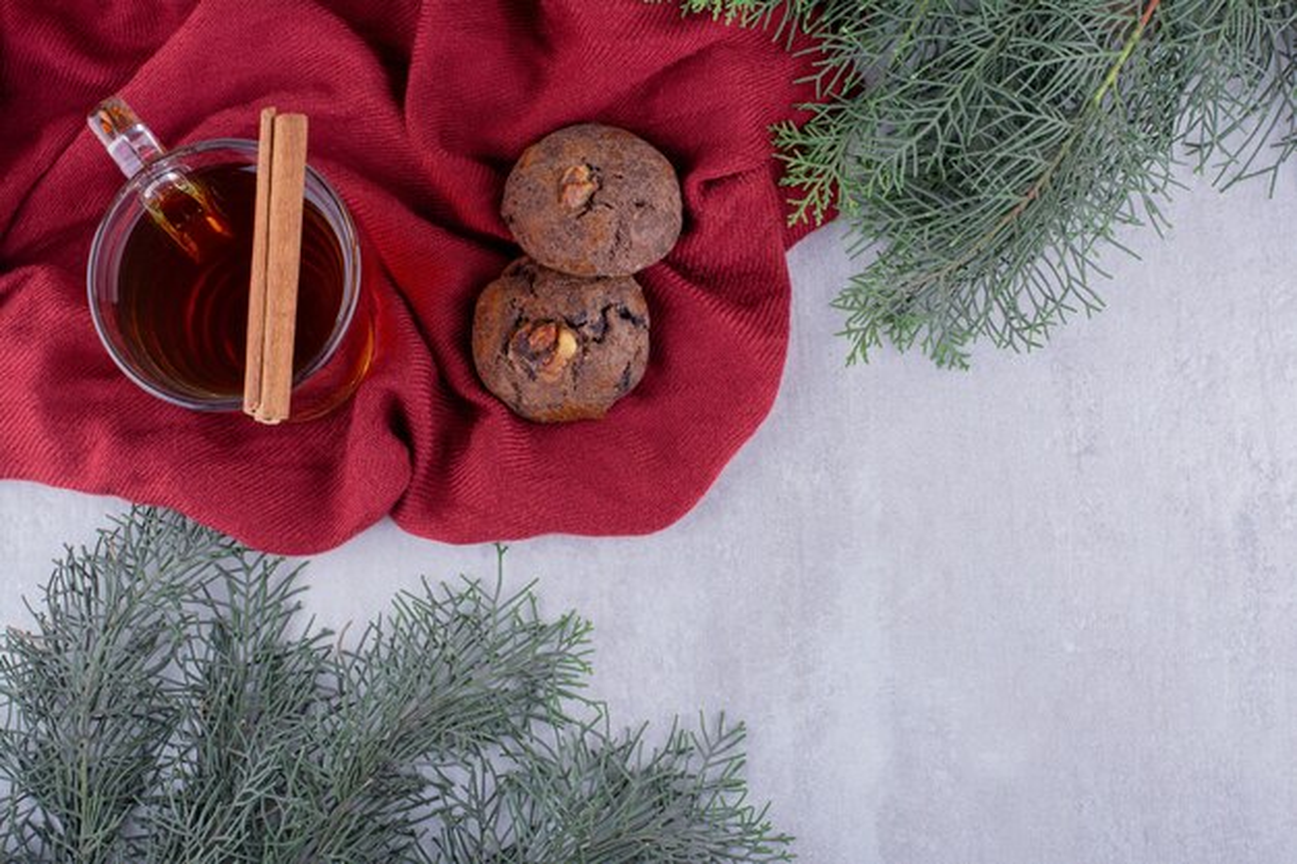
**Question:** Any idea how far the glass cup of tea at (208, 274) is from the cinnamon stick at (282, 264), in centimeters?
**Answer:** Just about 5.7 cm.

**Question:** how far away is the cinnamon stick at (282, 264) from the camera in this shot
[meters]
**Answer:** It's about 0.596 m away.

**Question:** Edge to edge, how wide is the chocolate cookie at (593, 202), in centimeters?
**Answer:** The chocolate cookie at (593, 202): about 5.4 cm.

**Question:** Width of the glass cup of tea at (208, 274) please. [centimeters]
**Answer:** Probably around 8.3 cm.

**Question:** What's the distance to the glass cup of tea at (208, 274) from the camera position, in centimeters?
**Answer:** Somewhere near 64.4 cm.

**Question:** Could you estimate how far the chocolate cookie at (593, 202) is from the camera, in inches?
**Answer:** Close to 25.2 in.

